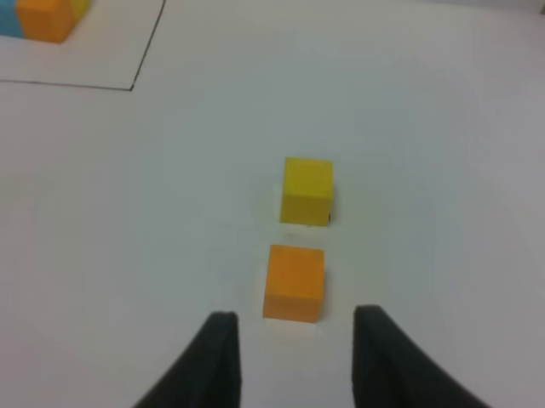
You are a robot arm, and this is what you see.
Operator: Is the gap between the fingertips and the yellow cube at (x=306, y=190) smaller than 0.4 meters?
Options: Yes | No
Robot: Yes
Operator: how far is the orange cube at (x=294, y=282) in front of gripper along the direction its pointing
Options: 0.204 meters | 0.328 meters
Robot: 0.204 meters
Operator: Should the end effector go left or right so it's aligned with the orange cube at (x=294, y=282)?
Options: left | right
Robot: right
